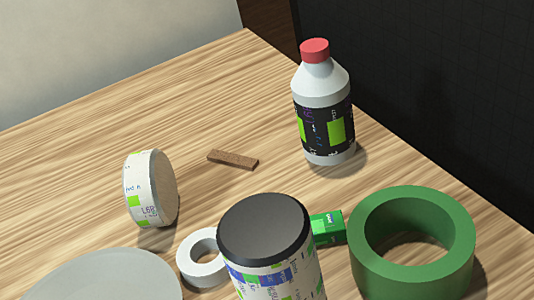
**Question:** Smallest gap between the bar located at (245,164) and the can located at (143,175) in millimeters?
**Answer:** 59

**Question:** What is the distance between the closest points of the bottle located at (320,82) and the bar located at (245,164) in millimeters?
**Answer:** 56

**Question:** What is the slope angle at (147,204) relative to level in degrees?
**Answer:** 70

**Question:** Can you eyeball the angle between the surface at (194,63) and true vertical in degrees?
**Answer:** 90

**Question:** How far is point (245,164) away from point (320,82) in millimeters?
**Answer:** 148

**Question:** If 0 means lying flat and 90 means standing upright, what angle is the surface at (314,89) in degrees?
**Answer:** 56

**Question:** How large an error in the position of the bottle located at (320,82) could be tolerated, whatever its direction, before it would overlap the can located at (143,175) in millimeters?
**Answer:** 154

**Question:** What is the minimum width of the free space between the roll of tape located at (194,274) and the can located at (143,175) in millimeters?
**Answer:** 30

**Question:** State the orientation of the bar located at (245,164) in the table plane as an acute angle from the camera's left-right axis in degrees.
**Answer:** 30

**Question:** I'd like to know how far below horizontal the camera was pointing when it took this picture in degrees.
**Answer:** 39

